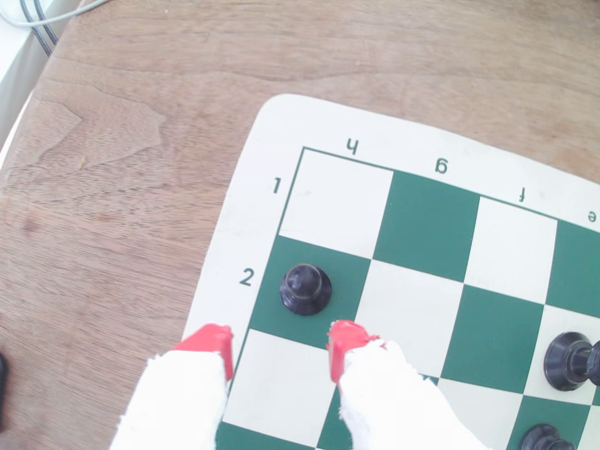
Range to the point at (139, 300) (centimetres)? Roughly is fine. 19 centimetres.
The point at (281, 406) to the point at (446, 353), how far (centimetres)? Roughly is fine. 6 centimetres.
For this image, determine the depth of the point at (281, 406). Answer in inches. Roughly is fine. 7 inches.
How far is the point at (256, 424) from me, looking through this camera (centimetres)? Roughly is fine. 18 centimetres.
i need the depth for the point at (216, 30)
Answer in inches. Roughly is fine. 9 inches.
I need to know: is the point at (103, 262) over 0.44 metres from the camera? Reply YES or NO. NO.
